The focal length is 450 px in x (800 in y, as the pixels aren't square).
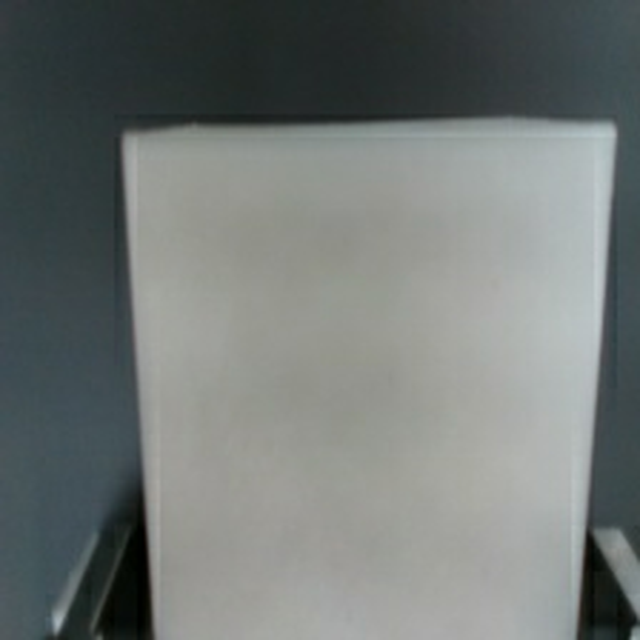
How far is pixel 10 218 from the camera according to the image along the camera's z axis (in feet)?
0.484

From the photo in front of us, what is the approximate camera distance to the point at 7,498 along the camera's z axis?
0.523ft

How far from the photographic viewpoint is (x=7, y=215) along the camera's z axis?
0.484 feet

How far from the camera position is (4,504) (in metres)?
0.159

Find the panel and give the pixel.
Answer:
(358,344)
